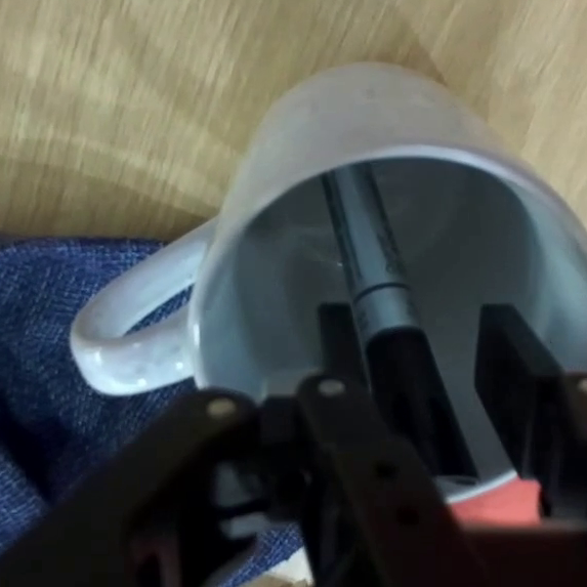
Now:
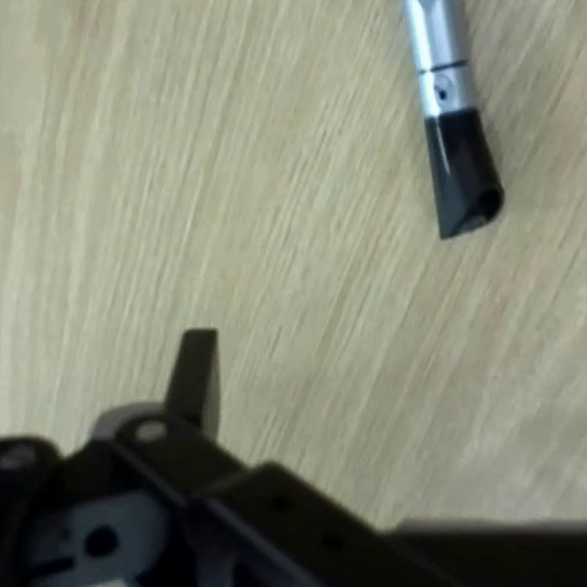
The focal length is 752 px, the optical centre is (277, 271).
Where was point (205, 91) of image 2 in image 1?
out of view
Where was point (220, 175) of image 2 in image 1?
out of view
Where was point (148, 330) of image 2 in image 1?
out of view
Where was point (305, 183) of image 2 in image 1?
out of view
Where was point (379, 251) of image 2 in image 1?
out of view
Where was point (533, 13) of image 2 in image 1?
out of view
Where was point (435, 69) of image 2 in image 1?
out of view
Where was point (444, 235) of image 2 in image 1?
out of view
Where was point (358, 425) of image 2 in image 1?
out of view
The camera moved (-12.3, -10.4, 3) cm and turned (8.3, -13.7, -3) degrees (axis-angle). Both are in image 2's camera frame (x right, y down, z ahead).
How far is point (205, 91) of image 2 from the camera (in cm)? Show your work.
Same point in image 1: out of view, so can't triangulate
Estimated depth ≈ 24.2 cm
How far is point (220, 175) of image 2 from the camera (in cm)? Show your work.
Same point in image 1: out of view, so can't triangulate
Estimated depth ≈ 24.9 cm
